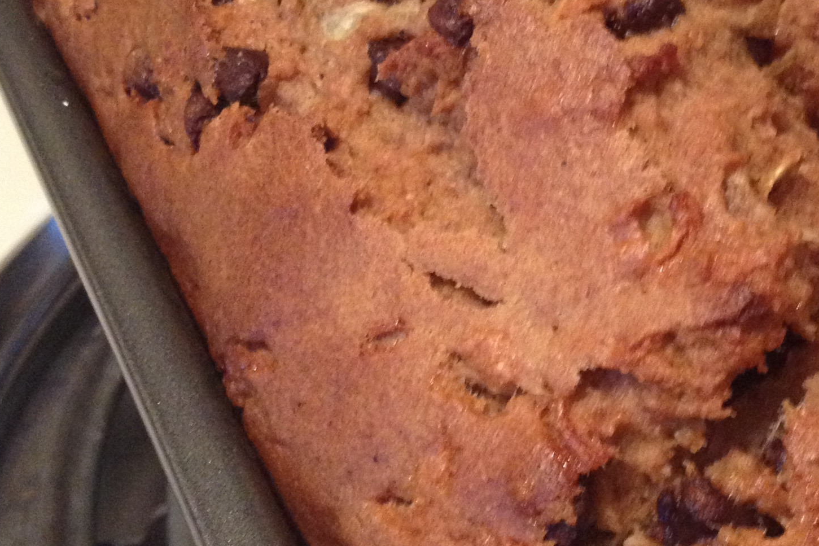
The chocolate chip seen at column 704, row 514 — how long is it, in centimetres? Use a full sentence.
The longest visible dimension of the chocolate chip seen at column 704, row 514 is 1.4 centimetres.
